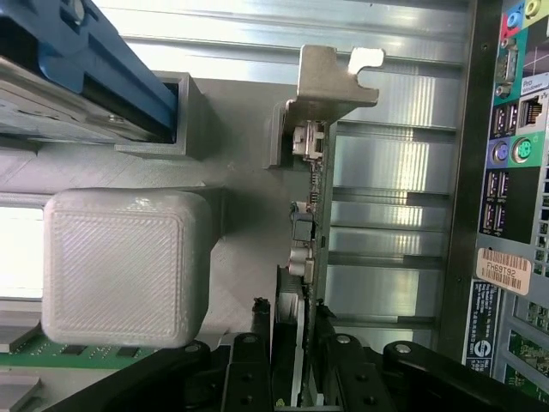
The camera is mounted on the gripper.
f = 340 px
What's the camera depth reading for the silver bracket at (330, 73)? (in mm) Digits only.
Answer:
78
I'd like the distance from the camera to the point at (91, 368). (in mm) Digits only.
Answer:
174
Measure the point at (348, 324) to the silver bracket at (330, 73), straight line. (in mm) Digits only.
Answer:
174
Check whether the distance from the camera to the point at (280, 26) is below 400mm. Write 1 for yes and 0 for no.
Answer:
1
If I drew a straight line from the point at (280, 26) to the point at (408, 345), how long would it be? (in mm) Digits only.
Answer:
182
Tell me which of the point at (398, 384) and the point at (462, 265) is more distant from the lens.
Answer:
point at (462, 265)
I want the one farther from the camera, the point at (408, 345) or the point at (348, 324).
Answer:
point at (348, 324)
